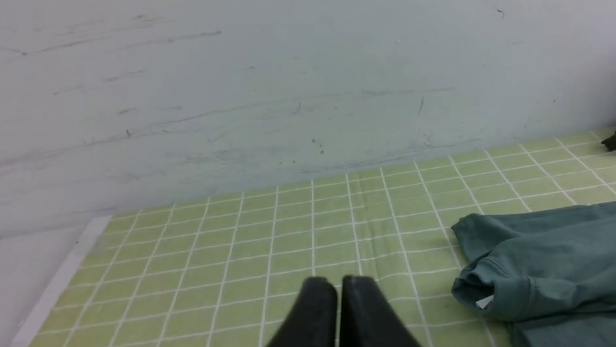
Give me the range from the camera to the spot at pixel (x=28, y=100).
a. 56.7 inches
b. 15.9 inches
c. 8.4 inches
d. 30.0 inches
d.

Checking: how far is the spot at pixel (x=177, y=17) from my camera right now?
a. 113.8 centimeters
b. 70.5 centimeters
b.

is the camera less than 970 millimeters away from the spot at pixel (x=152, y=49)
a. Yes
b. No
a.

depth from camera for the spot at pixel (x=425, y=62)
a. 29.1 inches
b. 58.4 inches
a.

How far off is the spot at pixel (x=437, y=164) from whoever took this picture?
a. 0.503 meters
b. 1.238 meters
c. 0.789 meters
c.

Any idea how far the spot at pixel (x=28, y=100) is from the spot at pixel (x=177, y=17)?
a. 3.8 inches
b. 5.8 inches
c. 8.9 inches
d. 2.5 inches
c.

